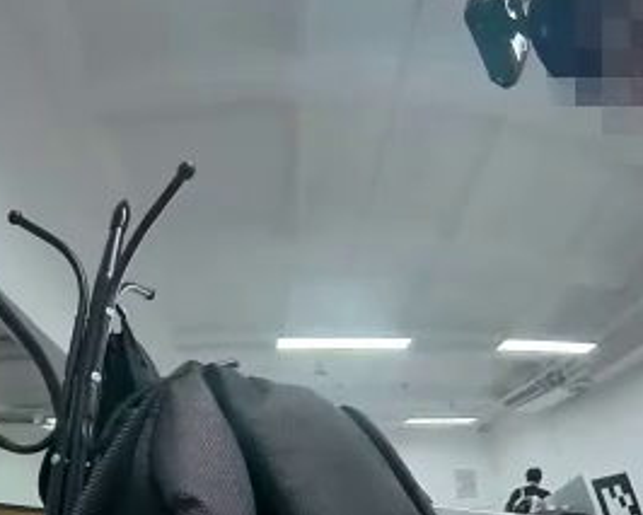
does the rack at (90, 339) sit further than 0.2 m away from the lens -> yes
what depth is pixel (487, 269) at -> around 3.92 m
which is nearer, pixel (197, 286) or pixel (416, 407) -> pixel (197, 286)
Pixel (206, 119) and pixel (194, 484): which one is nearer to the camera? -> pixel (194, 484)
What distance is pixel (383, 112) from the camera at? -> around 2.71 m
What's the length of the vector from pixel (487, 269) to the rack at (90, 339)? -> around 4.08 m
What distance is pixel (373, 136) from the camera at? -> around 2.84 m
